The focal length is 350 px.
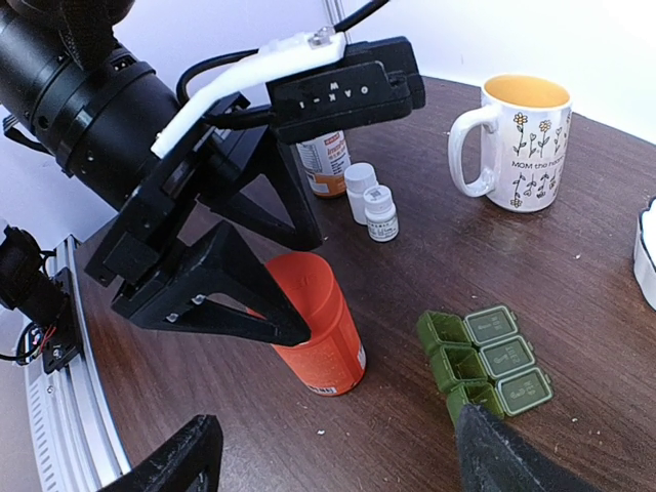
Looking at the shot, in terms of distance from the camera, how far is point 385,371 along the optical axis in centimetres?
24.7

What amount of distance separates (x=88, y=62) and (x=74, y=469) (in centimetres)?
34.9

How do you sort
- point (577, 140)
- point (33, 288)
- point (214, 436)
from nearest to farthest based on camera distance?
point (214, 436)
point (33, 288)
point (577, 140)

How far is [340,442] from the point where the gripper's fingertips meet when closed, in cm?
15.1

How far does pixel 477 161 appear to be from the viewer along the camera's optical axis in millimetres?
392

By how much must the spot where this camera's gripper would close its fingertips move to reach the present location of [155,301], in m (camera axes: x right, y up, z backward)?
(-0.070, 0.032, -0.028)

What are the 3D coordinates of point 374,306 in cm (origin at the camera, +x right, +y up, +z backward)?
(3.5, -5.3, -28.9)

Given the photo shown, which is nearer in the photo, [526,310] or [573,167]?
[526,310]

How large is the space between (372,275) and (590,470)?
0.244 metres

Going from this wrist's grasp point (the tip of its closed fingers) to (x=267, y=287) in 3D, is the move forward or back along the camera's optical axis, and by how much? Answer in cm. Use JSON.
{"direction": "forward", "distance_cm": 4.1}

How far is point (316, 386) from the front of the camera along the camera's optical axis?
227 millimetres

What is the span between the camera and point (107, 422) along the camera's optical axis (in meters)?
0.256

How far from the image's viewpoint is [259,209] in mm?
205

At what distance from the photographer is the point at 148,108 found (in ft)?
0.384

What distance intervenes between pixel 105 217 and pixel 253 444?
554 millimetres

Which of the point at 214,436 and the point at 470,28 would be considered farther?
the point at 470,28

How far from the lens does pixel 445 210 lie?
34.8 cm

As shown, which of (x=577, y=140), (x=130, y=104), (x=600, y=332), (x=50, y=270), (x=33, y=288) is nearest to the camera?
(x=130, y=104)

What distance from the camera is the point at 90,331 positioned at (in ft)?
1.134

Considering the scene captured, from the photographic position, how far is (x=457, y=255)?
0.305 meters

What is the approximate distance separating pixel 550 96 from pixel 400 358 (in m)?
0.279

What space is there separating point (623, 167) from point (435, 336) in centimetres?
35.5

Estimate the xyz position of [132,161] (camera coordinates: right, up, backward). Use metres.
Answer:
(-0.077, 0.032, -0.116)

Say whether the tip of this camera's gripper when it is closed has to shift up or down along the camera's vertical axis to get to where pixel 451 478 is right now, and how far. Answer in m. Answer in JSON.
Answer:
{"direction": "down", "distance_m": 0.097}

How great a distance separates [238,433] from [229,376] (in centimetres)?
5.2

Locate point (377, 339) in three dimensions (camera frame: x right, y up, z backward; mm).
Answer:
(35, -76, -268)

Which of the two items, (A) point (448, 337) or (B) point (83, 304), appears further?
(B) point (83, 304)
